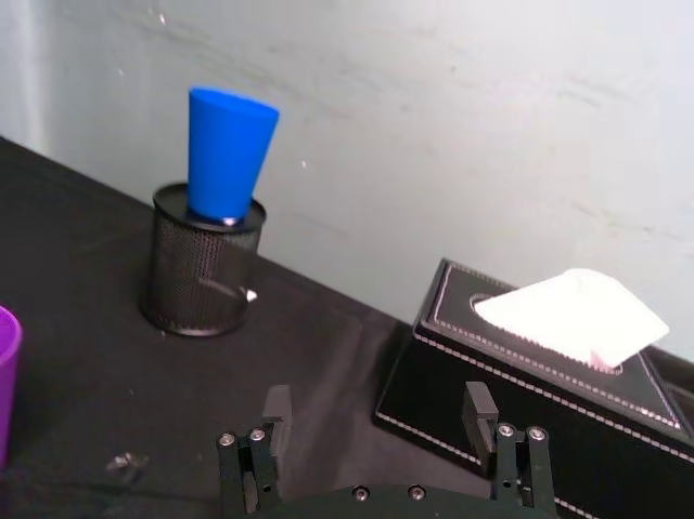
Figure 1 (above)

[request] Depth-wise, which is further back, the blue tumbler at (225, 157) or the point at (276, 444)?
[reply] blue tumbler at (225, 157)
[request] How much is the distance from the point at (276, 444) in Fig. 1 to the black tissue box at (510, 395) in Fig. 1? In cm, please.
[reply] 18.0
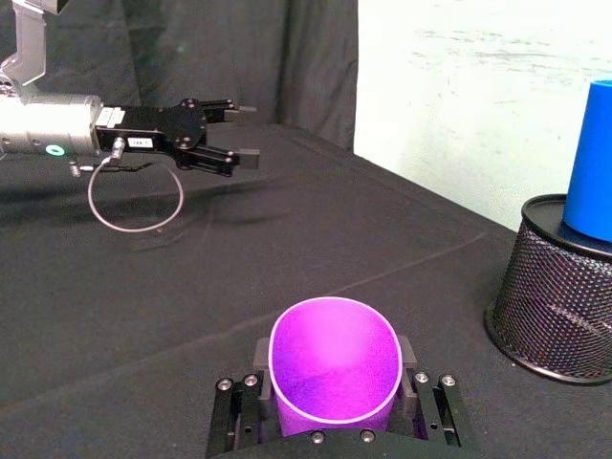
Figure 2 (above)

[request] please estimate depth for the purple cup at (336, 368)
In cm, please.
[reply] 17.7
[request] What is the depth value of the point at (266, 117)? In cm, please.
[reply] 85.4
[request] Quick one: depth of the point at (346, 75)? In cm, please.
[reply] 86.1
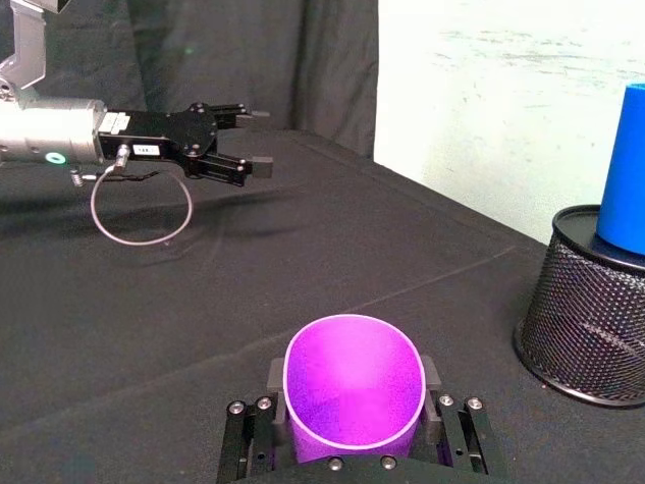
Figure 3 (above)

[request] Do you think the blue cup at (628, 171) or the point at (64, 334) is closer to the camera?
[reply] blue cup at (628, 171)
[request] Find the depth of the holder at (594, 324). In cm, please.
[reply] 22.5
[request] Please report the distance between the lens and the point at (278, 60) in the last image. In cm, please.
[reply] 79.8
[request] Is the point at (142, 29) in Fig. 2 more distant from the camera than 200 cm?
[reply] Nope
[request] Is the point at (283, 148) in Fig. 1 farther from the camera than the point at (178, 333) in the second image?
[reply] Yep
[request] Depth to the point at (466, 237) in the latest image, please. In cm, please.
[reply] 43.8
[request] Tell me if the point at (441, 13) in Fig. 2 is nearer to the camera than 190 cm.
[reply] Yep
